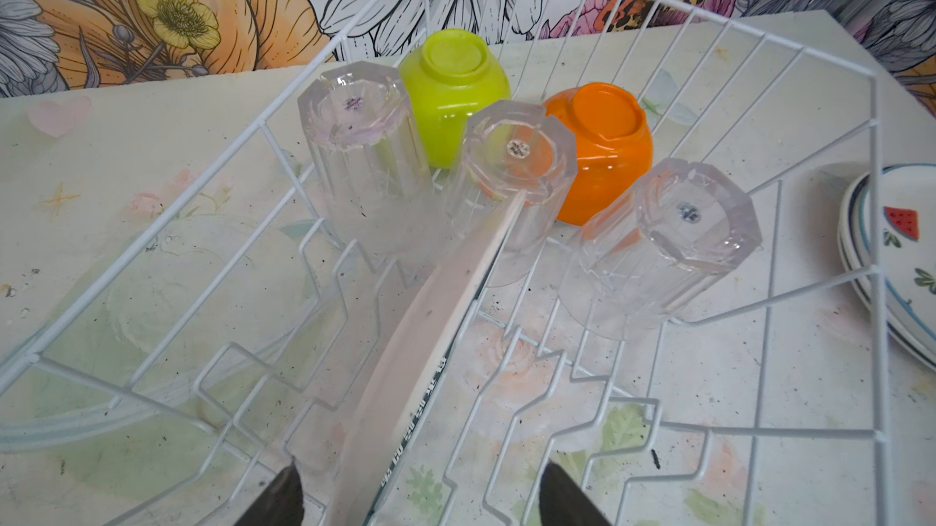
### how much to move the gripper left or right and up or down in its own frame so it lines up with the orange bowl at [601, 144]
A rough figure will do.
13 centimeters right / 5 centimeters up.

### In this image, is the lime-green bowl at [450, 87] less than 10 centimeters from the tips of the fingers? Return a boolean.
False

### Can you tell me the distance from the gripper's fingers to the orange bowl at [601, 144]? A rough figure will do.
25 centimeters.

